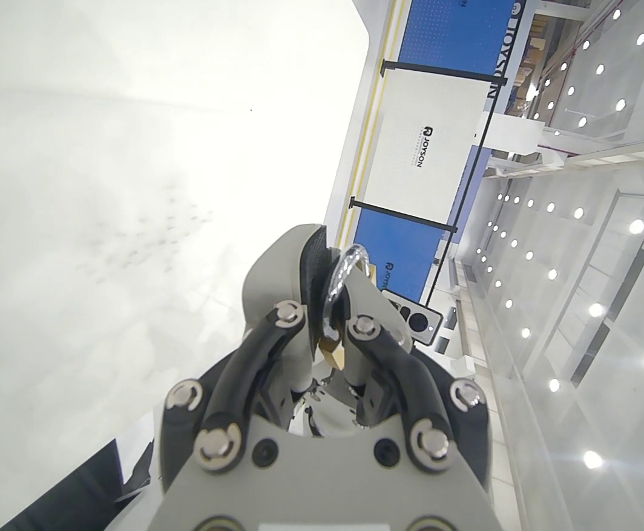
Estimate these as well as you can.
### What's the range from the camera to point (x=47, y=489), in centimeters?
26.3 cm

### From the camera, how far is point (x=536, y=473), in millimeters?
6130 mm

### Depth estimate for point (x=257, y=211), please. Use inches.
16.5 in

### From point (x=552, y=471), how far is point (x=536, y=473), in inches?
17.0 in

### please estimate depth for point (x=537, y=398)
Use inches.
262.2 in

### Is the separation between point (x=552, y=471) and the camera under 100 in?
no

